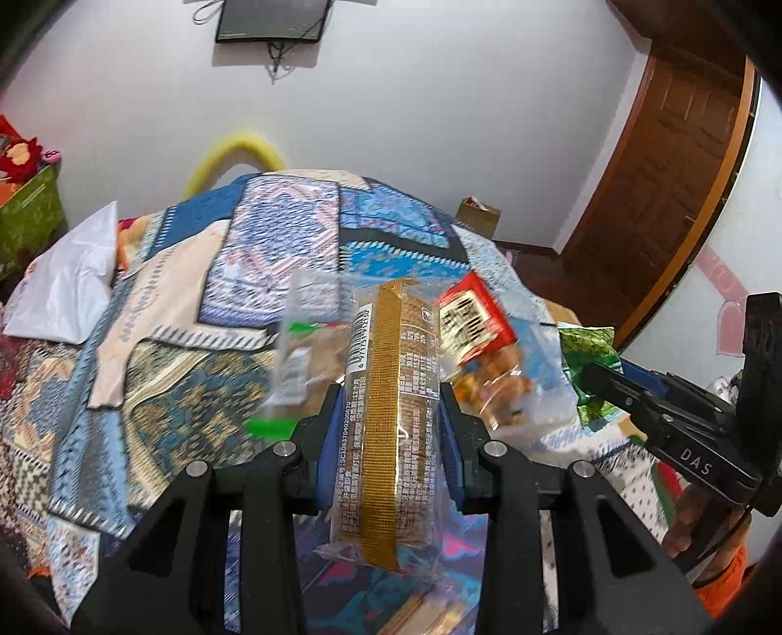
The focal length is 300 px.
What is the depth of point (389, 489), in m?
0.085
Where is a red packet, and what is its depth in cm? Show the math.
Location: (473, 327)
Edges: (449, 289), (484, 352)
Span in the image = √((484 - 449)² + (352 - 289)²) = 72 px
Real span ≈ 6.7 cm
Distance from the camera = focal length × real span / span in the image = 300 × 6.7 / 72 = 27.9 cm
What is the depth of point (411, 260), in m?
0.442
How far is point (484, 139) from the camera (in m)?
1.260
